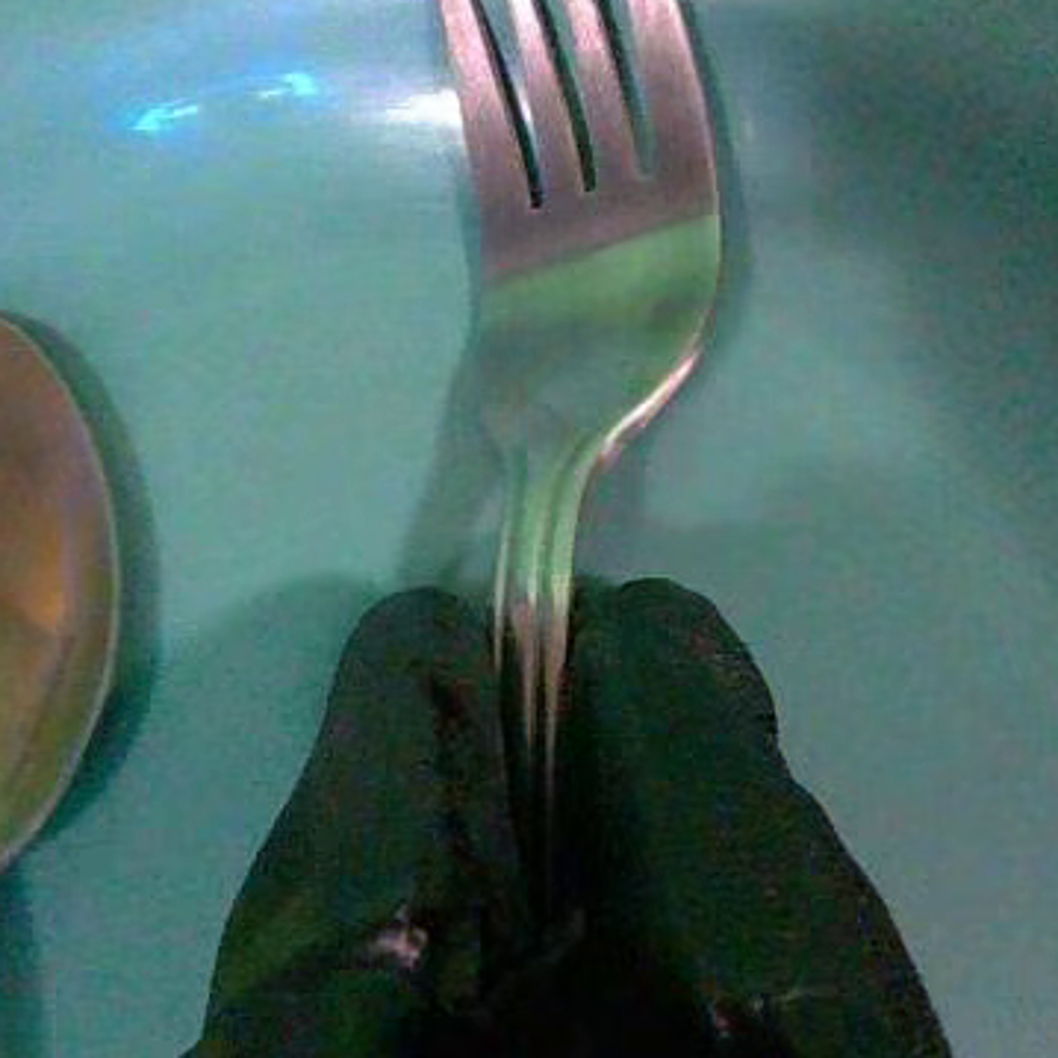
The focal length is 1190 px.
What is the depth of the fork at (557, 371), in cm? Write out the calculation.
True size ~ 1.9 cm
Endpoints: (481, 380), (698, 356)
Apparent size = sqrt((698 - 481)**2 + (380 - 356)**2) = 218 px
Distance = focal length * true size / apparent size = 1190 * 1.9 / 218 = 10.4 cm
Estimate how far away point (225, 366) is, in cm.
10.8
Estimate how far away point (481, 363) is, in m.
0.11
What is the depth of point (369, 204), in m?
0.11
